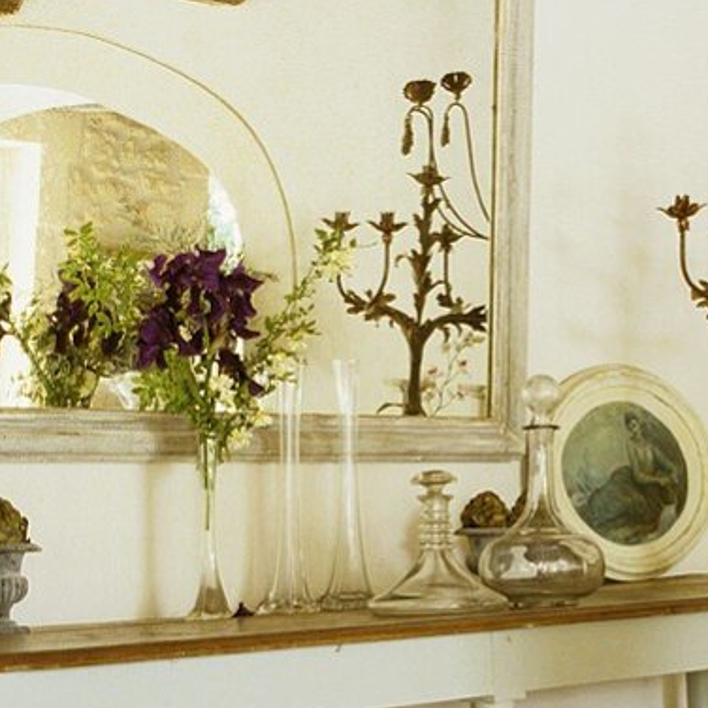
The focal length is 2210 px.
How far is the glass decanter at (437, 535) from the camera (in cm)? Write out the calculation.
Edges: (437, 468), (437, 613)
Actual size ≈ 26.0 cm
Size in pixels = 613 - 468 = 145 px
Distance = focal length * actual size / size in pixels = 2210 * 26.0 / 145 = 396.3 cm
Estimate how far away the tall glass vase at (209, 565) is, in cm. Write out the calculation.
Edges: (215, 439), (209, 619)
Actual size ≈ 30.4 cm
Size in pixels = sqrt((215 - 209)^2 + (619 - 439)^2) = 180 px
Distance = focal length * actual size / size in pixels = 2210 * 30.4 / 180 = 373.2 cm
